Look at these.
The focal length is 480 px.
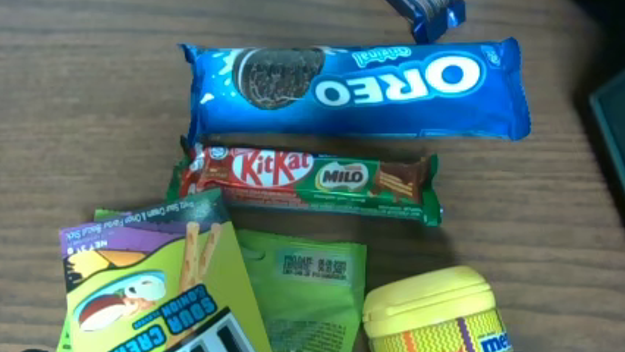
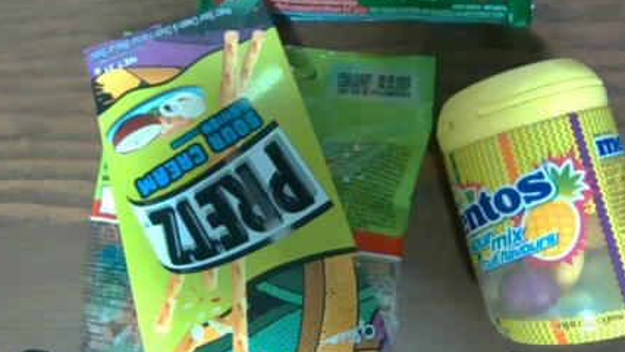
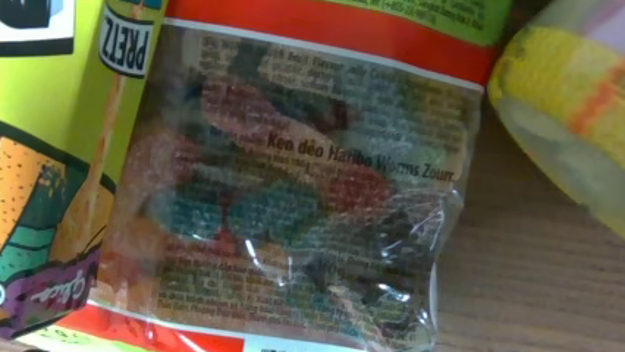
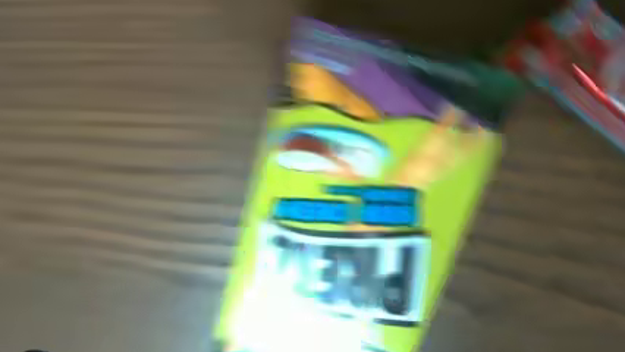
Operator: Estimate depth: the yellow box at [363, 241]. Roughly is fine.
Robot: 18 cm
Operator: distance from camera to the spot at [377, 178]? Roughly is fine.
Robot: 18 cm
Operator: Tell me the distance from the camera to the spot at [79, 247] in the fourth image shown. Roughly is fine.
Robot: 22 cm
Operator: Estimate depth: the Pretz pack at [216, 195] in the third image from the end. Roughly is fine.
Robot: 17 cm
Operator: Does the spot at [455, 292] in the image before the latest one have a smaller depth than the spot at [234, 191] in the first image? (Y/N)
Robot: Y
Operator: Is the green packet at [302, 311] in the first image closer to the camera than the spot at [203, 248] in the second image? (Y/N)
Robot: N
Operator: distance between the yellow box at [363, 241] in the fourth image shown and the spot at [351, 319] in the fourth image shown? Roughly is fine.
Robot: 3 cm
